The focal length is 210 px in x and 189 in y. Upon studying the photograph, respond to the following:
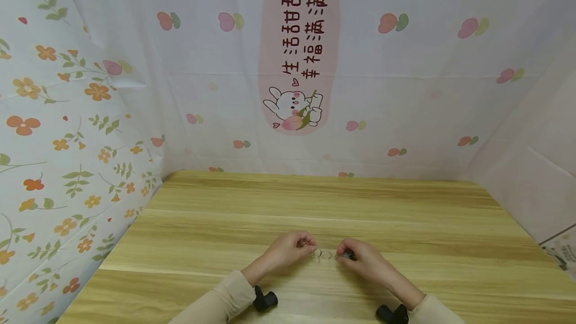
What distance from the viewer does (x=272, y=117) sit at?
0.551m

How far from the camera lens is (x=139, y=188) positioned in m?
0.568

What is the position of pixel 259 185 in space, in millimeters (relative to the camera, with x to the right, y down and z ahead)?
(-80, 78, 663)

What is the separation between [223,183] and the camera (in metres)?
0.667

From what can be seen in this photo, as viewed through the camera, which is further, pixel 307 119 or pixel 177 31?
pixel 307 119

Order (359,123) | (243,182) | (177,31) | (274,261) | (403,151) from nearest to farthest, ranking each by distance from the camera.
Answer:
(274,261)
(177,31)
(359,123)
(403,151)
(243,182)

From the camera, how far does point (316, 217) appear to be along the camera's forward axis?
1.846 feet

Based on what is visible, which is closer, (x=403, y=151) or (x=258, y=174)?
(x=403, y=151)

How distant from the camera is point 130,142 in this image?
528 mm

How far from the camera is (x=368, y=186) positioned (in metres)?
0.657

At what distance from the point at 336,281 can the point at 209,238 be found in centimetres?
30.7

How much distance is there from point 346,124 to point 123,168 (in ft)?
1.871

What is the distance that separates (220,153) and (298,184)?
0.266 meters

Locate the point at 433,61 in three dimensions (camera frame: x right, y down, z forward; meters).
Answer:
(0.291, -0.221, 0.415)

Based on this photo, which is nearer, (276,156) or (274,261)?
(274,261)

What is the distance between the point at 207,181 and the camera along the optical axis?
67.5cm

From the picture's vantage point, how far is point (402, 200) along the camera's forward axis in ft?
1.985

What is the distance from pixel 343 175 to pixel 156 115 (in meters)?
0.568

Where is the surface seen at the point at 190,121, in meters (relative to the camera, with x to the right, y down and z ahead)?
(-0.257, -0.125, 0.575)

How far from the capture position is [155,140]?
559 millimetres

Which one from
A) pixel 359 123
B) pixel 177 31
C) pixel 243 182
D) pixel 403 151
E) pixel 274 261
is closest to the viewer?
pixel 274 261

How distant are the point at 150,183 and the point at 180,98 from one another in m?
0.289

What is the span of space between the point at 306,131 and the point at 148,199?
19.46 inches
